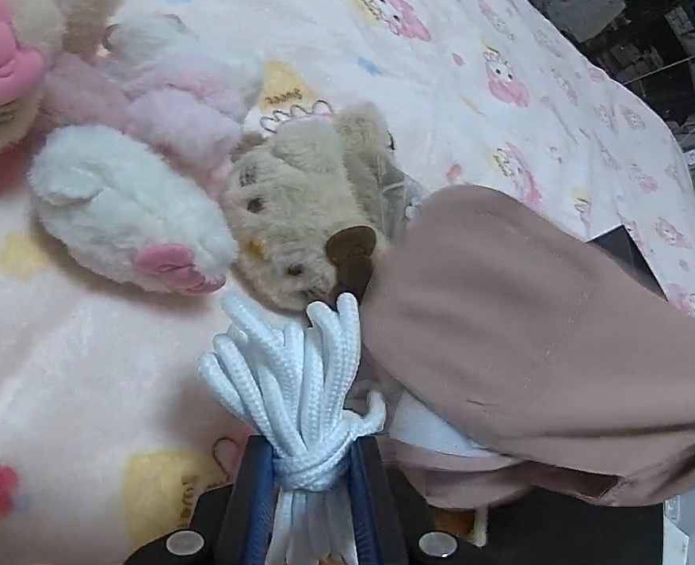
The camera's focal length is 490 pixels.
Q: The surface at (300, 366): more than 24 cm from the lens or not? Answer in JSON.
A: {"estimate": false}
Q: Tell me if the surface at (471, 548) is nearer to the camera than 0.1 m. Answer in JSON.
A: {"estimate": true}
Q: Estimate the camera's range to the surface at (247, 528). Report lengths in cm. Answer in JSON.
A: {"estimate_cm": 7.9}
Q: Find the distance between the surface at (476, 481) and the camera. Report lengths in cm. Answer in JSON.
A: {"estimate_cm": 13.5}
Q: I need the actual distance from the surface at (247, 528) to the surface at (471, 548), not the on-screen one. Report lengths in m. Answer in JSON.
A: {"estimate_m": 0.040}
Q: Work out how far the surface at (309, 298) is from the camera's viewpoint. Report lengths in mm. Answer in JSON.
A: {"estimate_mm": 190}
